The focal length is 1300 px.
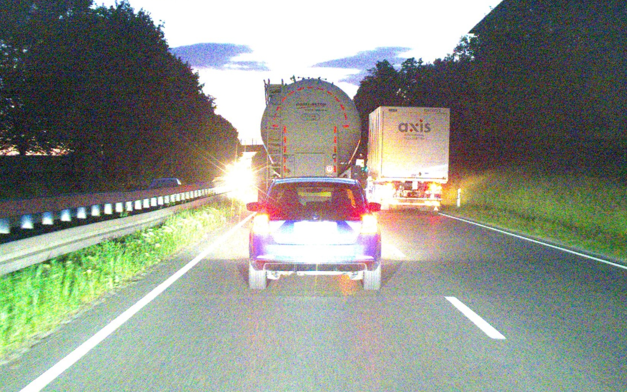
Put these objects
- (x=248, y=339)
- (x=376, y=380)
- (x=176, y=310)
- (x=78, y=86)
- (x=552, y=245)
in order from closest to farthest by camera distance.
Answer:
(x=376, y=380), (x=248, y=339), (x=176, y=310), (x=552, y=245), (x=78, y=86)

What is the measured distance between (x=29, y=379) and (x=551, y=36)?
232 feet

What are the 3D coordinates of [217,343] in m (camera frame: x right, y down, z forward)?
(-0.85, 1.29, 11.46)

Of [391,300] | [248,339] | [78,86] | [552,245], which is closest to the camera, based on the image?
[248,339]

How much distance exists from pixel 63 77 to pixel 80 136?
436 cm

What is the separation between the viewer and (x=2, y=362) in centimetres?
1005

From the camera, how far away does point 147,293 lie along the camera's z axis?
16126mm

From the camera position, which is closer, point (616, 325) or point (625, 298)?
point (616, 325)

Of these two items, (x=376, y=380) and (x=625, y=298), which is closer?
(x=376, y=380)

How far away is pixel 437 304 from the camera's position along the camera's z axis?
1499 centimetres

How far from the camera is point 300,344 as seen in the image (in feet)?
37.3

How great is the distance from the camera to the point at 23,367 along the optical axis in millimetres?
9890

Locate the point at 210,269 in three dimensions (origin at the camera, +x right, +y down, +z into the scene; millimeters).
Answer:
(-1561, 1114, 19809)

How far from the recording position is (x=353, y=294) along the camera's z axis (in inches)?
642

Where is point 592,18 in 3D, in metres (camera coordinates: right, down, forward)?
(16.77, -10.59, 78.45)

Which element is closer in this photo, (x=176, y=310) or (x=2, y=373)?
(x=2, y=373)

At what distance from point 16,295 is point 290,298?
447cm

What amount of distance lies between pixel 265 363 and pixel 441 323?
3.30 metres

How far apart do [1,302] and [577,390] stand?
16.5ft

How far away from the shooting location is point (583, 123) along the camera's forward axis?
7452 cm

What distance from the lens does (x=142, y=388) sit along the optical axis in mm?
9156

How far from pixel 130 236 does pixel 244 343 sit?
10359 millimetres

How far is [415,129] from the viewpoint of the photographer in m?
46.9
